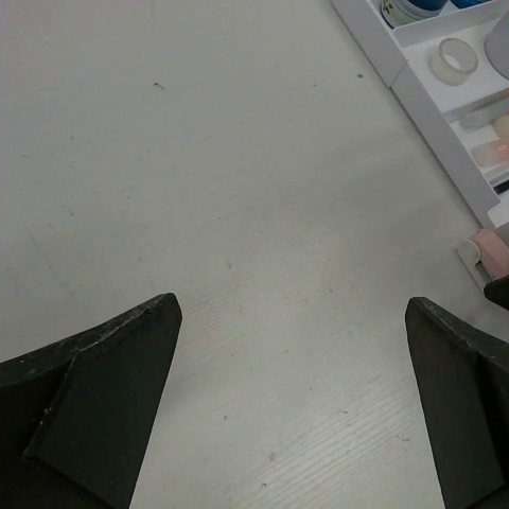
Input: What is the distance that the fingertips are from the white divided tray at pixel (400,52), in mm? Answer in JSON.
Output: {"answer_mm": 352}
